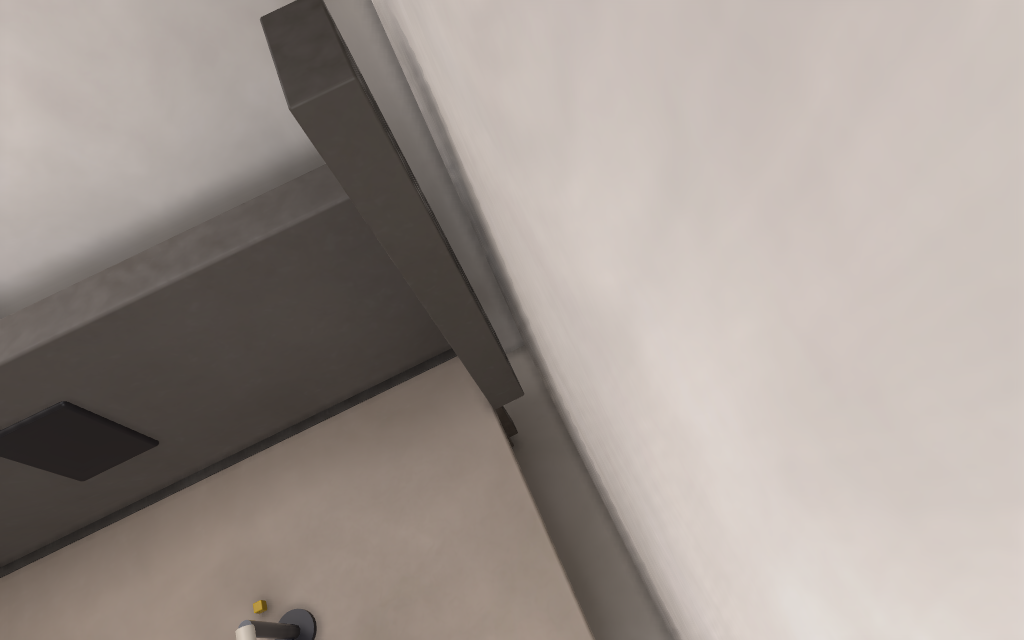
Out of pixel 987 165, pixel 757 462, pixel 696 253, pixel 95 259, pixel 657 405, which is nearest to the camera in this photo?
pixel 987 165

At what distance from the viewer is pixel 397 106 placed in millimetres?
1494

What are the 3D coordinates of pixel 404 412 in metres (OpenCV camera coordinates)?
(-0.322, 0.277, 1.818)

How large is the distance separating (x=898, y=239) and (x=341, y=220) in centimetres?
131.7

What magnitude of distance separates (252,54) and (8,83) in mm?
436

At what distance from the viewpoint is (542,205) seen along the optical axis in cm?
34.7

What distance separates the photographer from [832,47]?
0.073 metres

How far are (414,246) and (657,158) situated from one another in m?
0.976

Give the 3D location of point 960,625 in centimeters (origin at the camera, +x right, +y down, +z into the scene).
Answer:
(8.1, 5.5, 10.9)

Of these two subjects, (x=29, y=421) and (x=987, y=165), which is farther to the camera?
(x=29, y=421)

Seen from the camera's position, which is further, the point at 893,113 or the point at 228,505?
the point at 228,505

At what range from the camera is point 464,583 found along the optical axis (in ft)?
5.073

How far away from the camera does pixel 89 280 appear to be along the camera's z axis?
4.314ft

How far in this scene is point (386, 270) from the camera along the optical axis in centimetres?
149.0

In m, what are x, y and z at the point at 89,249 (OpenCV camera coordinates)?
(-1.024, -0.171, 1.470)

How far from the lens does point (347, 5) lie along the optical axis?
1.262 metres

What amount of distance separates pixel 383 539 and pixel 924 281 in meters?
1.728

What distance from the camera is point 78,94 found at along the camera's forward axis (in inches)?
47.08

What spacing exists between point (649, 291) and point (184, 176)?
149.4 cm

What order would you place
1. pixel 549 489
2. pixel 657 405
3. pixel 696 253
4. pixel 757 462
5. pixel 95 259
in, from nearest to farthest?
pixel 696 253, pixel 757 462, pixel 657 405, pixel 95 259, pixel 549 489

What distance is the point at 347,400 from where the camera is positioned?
6.154ft
